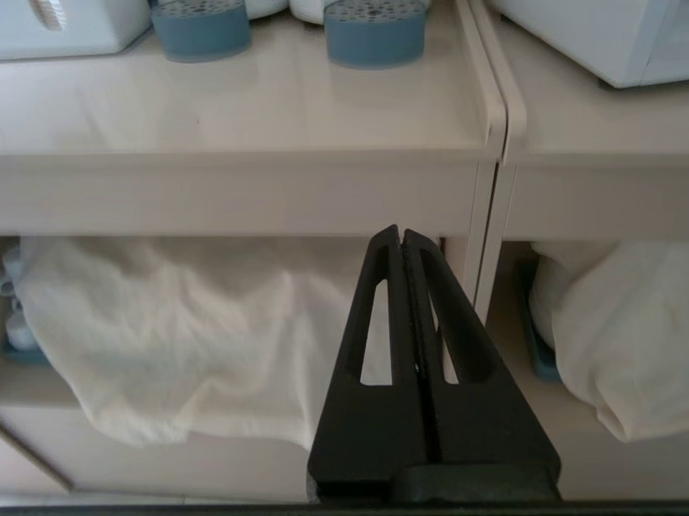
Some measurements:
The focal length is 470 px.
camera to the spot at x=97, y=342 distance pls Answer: 81.2 centimeters
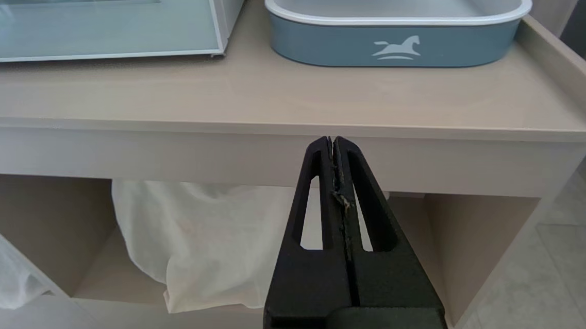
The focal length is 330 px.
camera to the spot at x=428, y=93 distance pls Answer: 37.0 centimeters
